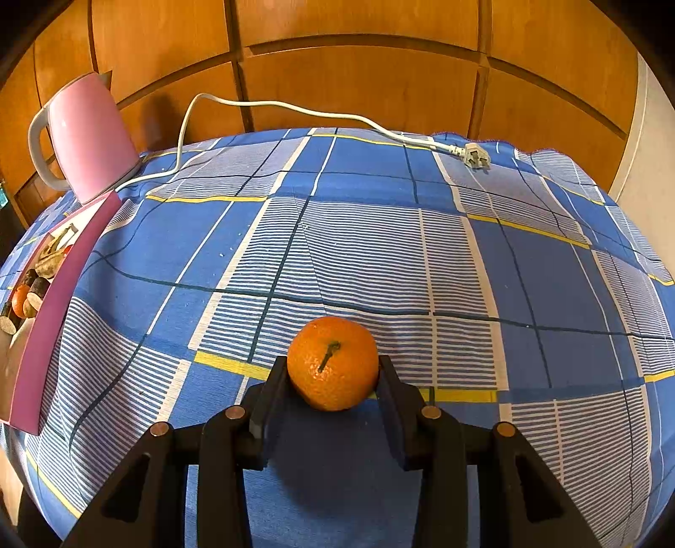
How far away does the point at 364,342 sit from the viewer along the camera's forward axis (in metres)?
0.103

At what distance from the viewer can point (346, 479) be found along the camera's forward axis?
3.45 inches

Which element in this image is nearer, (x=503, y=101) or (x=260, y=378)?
(x=260, y=378)

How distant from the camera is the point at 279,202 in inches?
8.42

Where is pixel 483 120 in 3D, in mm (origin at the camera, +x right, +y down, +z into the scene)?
(241, -278, 293)

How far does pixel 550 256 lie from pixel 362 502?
230mm

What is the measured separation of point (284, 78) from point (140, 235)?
319 mm

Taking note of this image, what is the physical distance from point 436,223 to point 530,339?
0.113m

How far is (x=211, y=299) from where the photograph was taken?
15.1 centimetres

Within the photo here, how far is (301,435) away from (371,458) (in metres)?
0.032

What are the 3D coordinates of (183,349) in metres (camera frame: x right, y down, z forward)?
(-0.085, 0.031, 0.129)

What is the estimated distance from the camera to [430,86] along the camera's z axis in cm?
27.4

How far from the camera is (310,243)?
0.179m

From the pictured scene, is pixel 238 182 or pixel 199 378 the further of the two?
pixel 238 182

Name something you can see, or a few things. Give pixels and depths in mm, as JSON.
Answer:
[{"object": "blue checked tablecloth", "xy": [379, 245], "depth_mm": 175}, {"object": "loose plug", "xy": [474, 158], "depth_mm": 251}, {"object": "orange tangerine", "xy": [332, 363], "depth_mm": 96}]

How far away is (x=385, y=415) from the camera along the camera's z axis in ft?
0.292

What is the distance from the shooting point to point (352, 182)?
228mm

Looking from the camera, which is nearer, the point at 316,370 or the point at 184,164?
the point at 316,370
